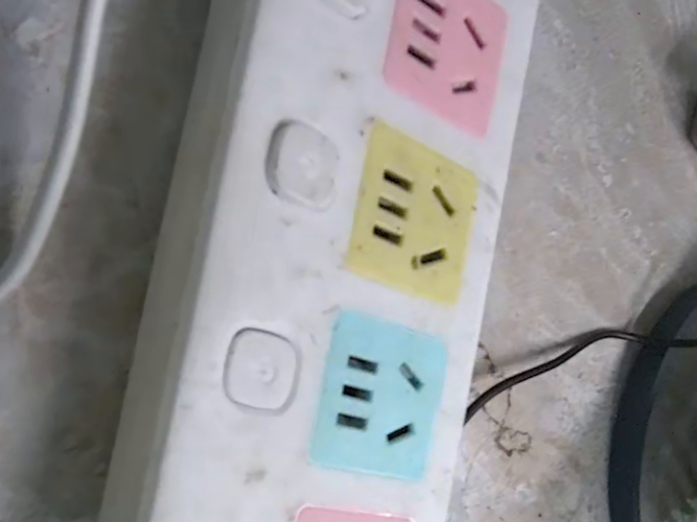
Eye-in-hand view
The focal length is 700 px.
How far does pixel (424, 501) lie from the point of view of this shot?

16.6 centimetres

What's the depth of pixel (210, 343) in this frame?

14.2 centimetres

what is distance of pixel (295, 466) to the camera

14.9 centimetres

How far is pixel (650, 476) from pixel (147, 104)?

21.8 centimetres

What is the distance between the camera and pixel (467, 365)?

17.5 centimetres

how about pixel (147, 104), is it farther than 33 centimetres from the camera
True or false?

False

